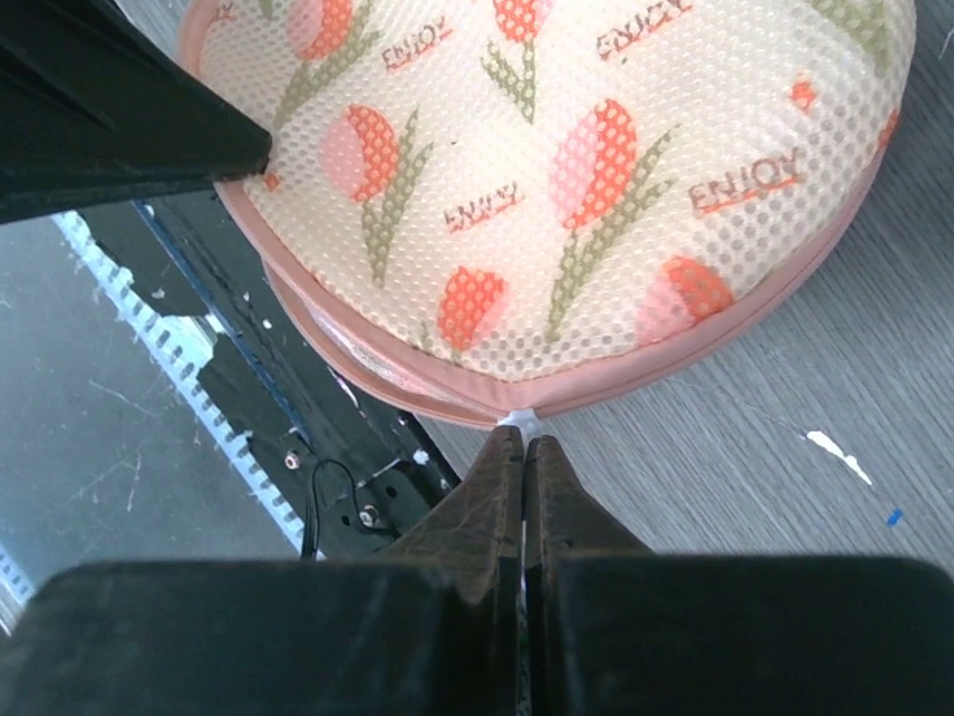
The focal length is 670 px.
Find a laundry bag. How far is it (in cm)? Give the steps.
Pixel: (563, 183)
Endpoints: (228, 207), (855, 207)
Apparent size = 855 - 228 = 627 px
Actual size ≈ 15.0 cm
Depth = focal length * actual size / apparent size = 670 * 15.0 / 627 = 16.0 cm
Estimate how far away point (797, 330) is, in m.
0.222
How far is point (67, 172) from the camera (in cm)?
14.2
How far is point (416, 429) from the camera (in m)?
0.312
